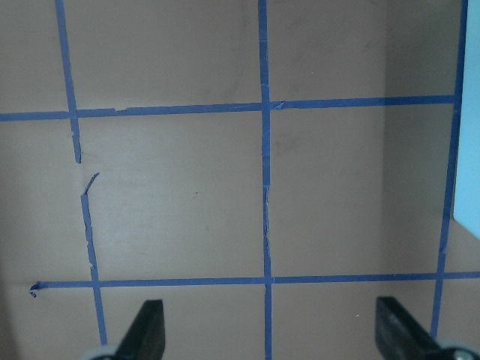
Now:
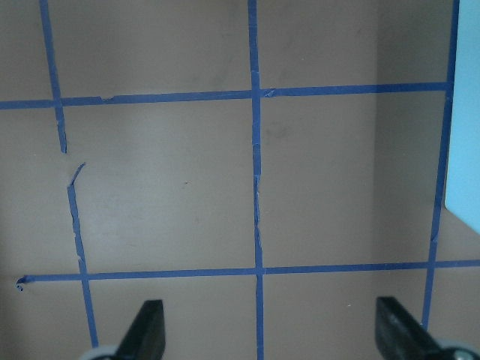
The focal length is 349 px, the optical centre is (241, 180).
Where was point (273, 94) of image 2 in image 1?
[282, 107]
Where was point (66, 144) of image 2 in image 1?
[80, 154]
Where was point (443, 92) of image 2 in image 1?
[451, 105]
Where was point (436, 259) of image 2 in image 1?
[445, 271]
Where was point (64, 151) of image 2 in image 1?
[79, 162]
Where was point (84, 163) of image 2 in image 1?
[97, 173]
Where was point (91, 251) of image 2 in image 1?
[103, 259]
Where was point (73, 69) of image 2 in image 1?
[89, 82]
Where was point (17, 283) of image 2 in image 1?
[31, 290]
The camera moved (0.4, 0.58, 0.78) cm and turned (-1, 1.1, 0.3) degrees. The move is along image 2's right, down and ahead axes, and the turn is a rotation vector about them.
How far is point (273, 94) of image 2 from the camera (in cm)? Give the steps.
Match in image 1: (282, 107)
Lens distortion: small
With the camera's turn undone = (282, 107) rotated by (1, -1.1, -0.3) degrees = (275, 101)
Shift in y = 101 - 94 = 7 px, too small to triangulate
Depth by eye: about 43.1 cm
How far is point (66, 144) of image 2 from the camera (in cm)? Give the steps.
Match in image 1: (80, 154)
Lens distortion: small
With the camera's turn undone = (80, 154) rotated by (1, -1.1, -0.3) degrees = (71, 148)
Shift in x = 71 - 66 = 5 px, too small to triangulate
Depth by eye: about 44.7 cm
